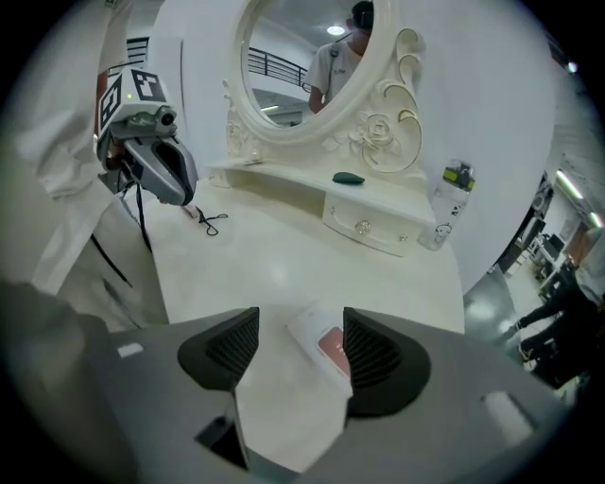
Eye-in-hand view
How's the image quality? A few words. wide fisheye view, dark corners, slightly soft
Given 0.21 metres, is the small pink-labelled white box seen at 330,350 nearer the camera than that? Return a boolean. True
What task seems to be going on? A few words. handling items on a dressing table
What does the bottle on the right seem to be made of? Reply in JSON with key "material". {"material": "clear plastic"}
